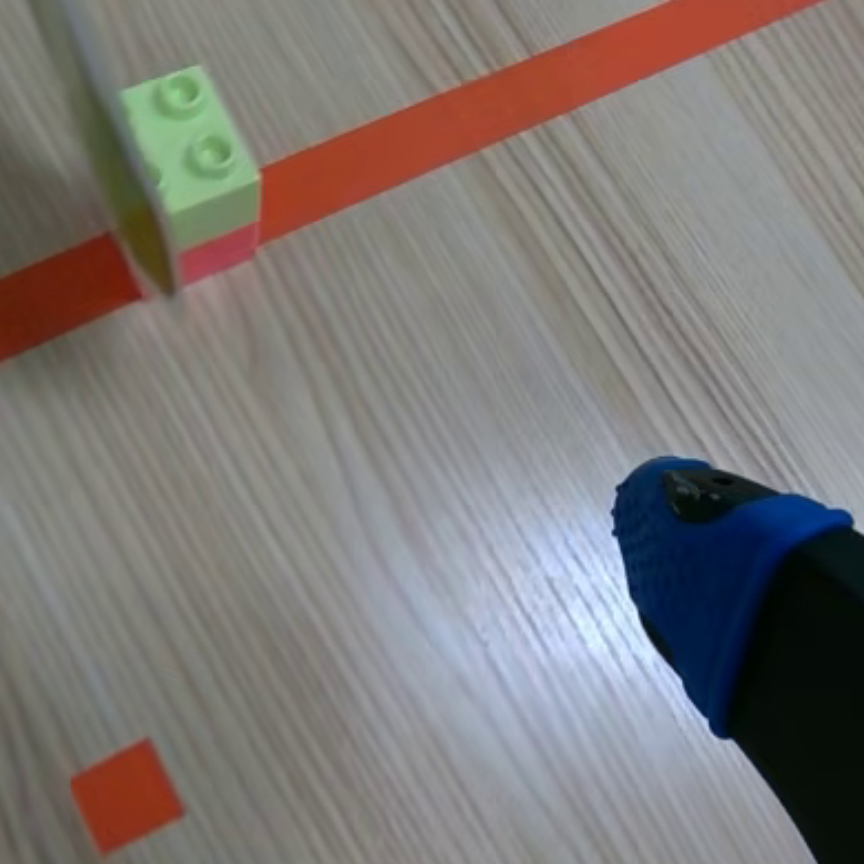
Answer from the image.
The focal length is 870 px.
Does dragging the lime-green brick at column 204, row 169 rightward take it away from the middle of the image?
no

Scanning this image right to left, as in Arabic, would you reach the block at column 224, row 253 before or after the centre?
after

